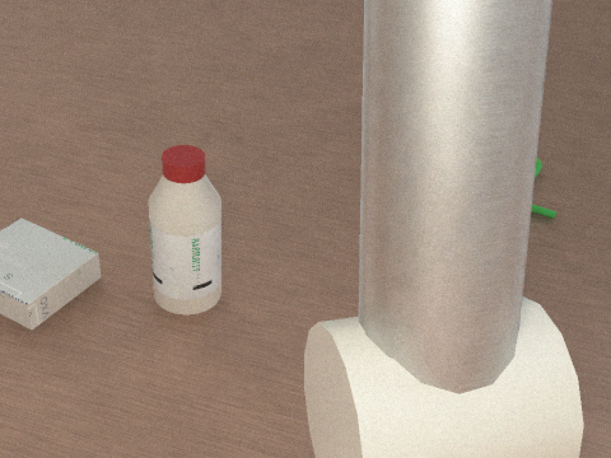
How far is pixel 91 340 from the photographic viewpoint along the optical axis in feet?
2.107

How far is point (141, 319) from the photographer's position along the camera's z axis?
663mm

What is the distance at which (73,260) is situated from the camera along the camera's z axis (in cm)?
67.5

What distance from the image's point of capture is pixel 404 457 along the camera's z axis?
1.269 feet

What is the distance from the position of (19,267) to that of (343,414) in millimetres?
351

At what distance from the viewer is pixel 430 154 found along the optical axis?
35.5 centimetres

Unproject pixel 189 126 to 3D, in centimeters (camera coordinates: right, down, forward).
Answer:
(-11.8, -10.3, 90.1)

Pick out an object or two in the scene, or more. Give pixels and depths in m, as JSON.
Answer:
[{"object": "bottle", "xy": [185, 234], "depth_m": 0.627}, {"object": "box", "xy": [24, 272], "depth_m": 0.659}]

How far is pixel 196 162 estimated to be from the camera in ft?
2.013

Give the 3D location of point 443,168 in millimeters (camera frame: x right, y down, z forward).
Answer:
(55, -24, 356)

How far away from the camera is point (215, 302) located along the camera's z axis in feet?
2.234

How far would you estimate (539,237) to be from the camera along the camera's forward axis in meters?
0.779
